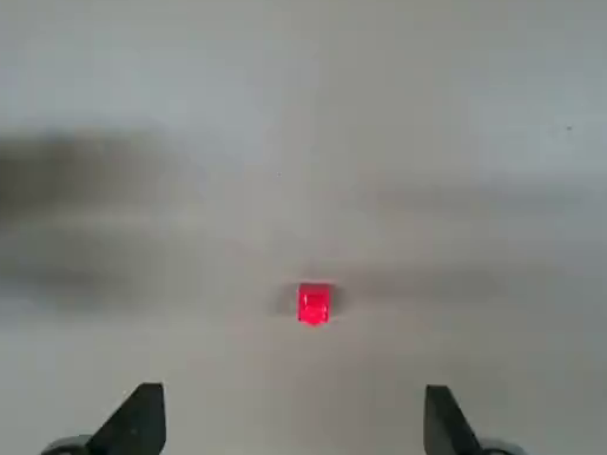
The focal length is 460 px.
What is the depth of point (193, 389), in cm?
50.7
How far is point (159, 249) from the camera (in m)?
0.479
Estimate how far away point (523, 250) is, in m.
0.481
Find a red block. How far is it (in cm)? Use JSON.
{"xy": [312, 303], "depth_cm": 45.8}
